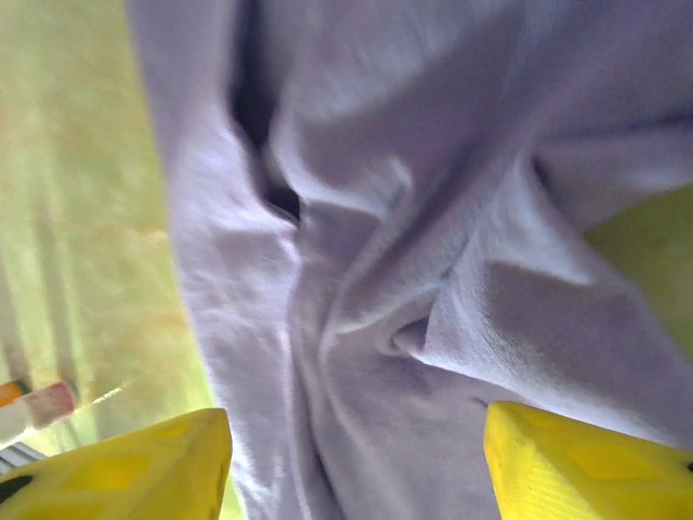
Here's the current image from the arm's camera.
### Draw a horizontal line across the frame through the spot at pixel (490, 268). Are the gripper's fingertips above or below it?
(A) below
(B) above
A

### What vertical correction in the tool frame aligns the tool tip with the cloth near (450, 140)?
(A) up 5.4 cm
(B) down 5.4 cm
A

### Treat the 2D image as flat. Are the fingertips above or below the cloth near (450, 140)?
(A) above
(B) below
B

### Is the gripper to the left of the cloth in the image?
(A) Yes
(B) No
A

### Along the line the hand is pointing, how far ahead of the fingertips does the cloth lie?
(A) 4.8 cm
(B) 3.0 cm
A

